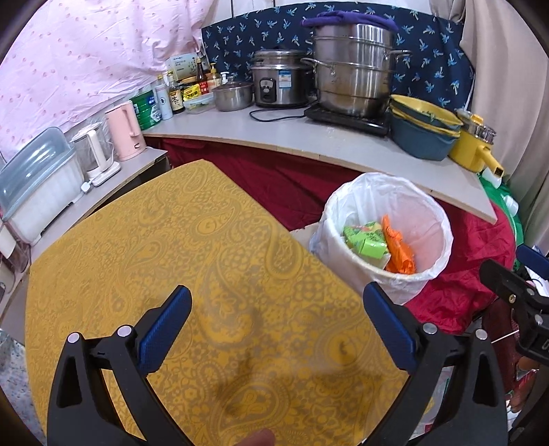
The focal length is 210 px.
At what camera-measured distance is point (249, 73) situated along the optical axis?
1.02 m

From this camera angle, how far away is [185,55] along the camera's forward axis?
89.9cm

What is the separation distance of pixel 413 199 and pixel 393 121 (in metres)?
0.27

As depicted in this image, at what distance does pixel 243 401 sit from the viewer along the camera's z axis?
0.17 meters

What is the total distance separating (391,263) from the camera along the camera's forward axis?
1.180ft

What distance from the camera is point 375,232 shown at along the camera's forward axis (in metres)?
0.41

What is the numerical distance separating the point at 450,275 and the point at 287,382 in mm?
713

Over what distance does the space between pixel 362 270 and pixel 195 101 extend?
39.00 inches

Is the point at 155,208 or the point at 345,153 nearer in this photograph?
the point at 155,208

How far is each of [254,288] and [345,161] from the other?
34.9cm

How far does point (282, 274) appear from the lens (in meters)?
0.29

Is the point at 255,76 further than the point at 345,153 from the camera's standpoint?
Yes

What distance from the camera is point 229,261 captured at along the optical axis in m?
0.31

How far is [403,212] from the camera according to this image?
42.3cm

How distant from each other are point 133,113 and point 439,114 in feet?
3.61

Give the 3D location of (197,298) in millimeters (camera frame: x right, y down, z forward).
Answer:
(-107, 105, 270)

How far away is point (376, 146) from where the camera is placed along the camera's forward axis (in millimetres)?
522

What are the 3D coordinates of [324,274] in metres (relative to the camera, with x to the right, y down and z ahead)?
(0.071, 0.073, 0.289)

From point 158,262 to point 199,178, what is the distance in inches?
9.87

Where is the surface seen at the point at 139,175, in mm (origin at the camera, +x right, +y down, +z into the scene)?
(-493, -175, 656)

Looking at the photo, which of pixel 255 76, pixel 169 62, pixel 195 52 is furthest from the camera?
pixel 195 52

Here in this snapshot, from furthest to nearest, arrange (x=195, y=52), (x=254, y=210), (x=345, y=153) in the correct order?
(x=195, y=52)
(x=345, y=153)
(x=254, y=210)

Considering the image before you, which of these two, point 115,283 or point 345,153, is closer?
point 115,283
